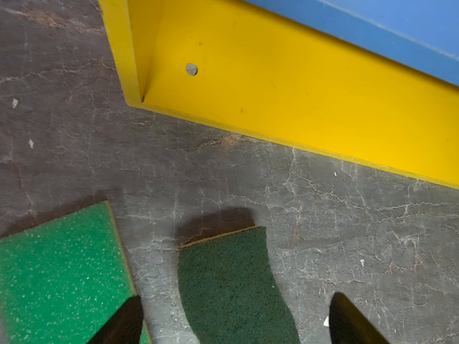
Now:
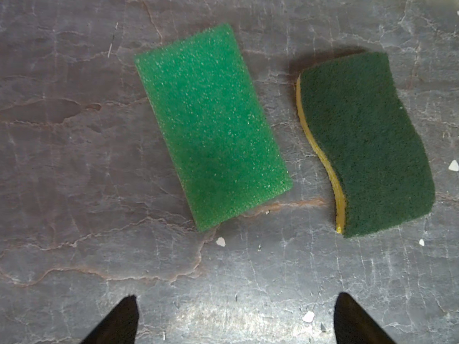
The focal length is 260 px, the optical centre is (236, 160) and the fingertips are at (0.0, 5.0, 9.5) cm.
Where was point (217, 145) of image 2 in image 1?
out of view
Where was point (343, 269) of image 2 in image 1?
out of view
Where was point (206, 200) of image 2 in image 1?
out of view
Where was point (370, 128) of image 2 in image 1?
[241, 314]
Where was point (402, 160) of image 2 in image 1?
[271, 343]
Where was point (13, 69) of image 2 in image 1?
out of view
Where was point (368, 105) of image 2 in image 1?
[240, 289]
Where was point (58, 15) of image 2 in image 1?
out of view
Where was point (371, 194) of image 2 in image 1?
out of view
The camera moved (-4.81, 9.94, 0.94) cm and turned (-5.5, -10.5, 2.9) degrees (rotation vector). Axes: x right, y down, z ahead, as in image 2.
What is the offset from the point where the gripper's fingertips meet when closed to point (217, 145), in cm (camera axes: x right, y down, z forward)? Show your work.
Same point in image 1: out of view, so can't triangulate
Depth by eye ≈ 16.7 cm
Right of the camera = (x − centre x) × depth / focal length = (217 − 236) × 16.7 / 260 = -1.2 cm
Down from the camera = (y − centre y) × depth / focal length = (145 − 160) × 16.7 / 260 = -1.0 cm
Offset = (right, down, depth) − fingertips = (-1.2, -1.0, 16.7) − (0.0, 5.0, 9.5) = (-1.2, -6.0, 7.2) cm
Would the fingertips close on that exact spot? no
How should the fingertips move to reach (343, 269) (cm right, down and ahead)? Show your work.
Same point in image 1: out of view, so can't triangulate
Depth by eye ≈ 19.0 cm
Right of the camera ≈ 7.8 cm
Down from the camera ≈ 7.4 cm
Offset = (right, down, depth) − fingertips = (7.8, 7.4, 19.0) − (0.0, 5.0, 9.5) = (7.8, 2.4, 9.5) cm
Would the fingertips close on that exact spot? no
